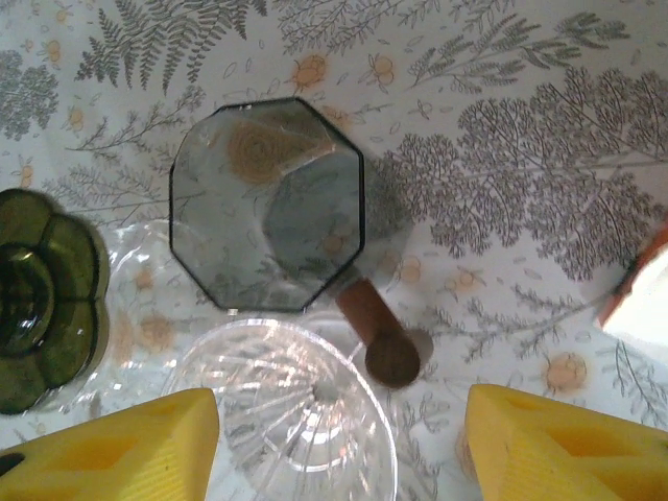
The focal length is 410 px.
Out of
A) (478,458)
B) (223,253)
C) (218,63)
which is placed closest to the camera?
(478,458)

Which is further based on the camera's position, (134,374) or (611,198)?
(134,374)

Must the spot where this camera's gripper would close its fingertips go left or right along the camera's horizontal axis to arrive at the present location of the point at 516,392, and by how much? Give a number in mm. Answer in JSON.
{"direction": "right", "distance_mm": 36}

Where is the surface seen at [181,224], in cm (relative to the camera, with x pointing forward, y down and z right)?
(15.9, -1.0, -6.1)

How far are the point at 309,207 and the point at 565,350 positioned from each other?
155 mm

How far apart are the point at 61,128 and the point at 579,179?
349mm

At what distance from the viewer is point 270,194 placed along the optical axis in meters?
0.15

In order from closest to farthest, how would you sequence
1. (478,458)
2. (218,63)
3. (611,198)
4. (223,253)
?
(478,458) < (223,253) < (611,198) < (218,63)

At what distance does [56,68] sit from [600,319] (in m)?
0.40

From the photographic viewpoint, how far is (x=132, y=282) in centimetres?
28.1

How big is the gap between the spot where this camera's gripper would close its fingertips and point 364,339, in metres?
0.06

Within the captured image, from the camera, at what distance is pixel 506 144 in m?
0.22

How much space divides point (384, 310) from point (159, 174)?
20.0 cm

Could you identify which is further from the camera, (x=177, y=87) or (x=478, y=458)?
(x=177, y=87)

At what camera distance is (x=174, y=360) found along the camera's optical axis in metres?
0.27

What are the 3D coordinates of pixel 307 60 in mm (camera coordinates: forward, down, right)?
(249, -117, -18)

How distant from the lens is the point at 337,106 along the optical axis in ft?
0.80

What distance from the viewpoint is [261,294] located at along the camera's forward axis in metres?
0.15

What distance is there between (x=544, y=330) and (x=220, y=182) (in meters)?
0.17

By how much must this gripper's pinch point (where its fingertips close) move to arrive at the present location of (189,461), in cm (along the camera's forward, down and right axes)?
(-1.6, 0.5, -3.0)

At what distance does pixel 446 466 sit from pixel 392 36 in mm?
244

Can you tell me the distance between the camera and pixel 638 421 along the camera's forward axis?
196 mm

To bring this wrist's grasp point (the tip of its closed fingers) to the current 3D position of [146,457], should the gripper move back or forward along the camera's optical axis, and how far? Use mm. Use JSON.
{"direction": "back", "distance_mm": 31}

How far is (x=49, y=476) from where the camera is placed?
5.9 centimetres

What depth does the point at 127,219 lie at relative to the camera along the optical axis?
28.3 centimetres

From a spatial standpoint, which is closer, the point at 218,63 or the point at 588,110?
the point at 588,110

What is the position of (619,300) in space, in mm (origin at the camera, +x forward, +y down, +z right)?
(198, 25, 139)
